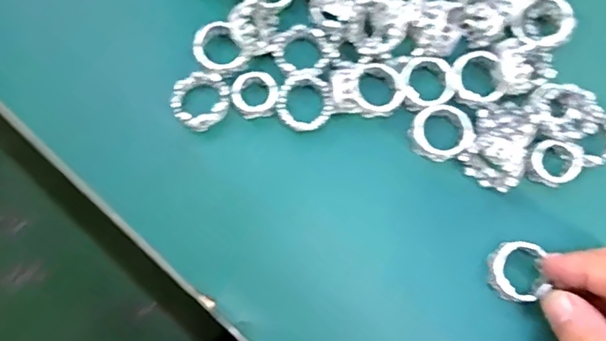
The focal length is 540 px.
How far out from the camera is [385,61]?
281mm

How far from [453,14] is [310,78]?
8.4cm

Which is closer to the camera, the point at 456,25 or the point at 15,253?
the point at 456,25

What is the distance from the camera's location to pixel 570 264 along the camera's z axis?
237 millimetres

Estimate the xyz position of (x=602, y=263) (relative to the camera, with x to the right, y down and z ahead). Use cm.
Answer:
(12.5, 3.9, 22.6)

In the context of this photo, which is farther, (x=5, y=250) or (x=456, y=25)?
(x=5, y=250)

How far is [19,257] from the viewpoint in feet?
3.276

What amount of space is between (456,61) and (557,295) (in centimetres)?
12.4

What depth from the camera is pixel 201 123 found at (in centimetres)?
27.2

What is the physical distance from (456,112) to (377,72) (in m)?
0.046

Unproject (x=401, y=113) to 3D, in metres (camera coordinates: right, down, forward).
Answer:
(0.051, -0.030, 0.282)

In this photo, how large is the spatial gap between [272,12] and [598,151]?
182 millimetres

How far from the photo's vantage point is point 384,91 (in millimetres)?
284

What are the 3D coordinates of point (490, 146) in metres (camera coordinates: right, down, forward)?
(0.089, -0.011, 0.256)

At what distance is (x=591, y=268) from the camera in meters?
0.228

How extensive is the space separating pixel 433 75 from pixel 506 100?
1.55 inches

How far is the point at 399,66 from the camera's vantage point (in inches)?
11.04

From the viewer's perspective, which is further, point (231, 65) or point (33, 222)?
point (33, 222)

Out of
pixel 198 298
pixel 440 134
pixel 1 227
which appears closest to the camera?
pixel 198 298

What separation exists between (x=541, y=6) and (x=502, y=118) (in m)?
0.066

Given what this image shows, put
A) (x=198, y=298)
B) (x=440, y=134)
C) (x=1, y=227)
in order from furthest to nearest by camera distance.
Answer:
1. (x=1, y=227)
2. (x=440, y=134)
3. (x=198, y=298)

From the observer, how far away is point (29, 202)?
98.4cm

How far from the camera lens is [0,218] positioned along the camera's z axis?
974mm
